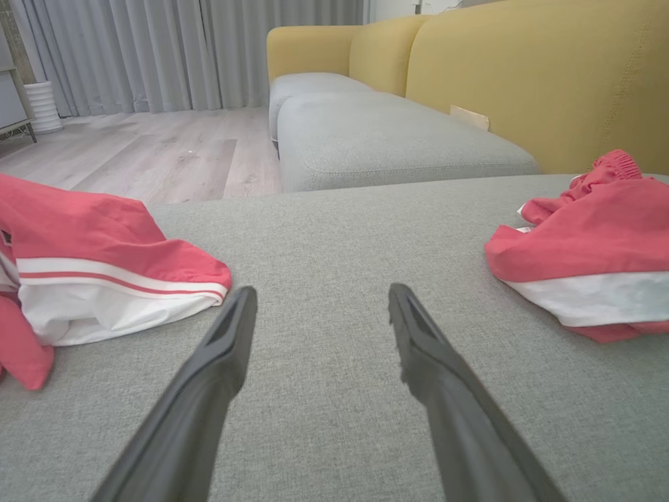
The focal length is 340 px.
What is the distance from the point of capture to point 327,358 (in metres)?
0.226

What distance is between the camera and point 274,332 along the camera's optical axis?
24.3cm

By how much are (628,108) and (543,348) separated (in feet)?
2.296

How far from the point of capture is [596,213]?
0.262 metres

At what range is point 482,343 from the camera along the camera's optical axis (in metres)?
0.239

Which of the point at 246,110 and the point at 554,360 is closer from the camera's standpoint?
the point at 554,360

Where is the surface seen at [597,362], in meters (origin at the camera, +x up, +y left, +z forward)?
(-0.076, -0.178, 0.228)

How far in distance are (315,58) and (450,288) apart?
111.80 inches

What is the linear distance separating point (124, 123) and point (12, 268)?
3407 millimetres

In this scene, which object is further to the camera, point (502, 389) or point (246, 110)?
point (246, 110)

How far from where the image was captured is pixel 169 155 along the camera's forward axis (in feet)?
6.717

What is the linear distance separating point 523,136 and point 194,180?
4.582ft

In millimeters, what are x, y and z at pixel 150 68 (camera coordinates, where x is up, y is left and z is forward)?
(1779, 1793, 3261)

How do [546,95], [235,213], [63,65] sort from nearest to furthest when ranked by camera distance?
[235,213] → [546,95] → [63,65]

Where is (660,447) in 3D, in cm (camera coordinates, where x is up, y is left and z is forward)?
(-11.3, -18.8, 18.7)

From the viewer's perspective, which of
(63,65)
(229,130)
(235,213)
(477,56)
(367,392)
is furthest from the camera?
(63,65)

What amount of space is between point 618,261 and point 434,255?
0.442ft

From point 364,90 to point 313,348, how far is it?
176.6cm

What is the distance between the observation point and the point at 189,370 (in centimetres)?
7.2

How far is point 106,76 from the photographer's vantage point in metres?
3.222

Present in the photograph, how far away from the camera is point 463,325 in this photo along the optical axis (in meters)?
0.251

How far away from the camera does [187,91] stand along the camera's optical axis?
343.2cm

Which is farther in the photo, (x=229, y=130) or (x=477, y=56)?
(x=229, y=130)
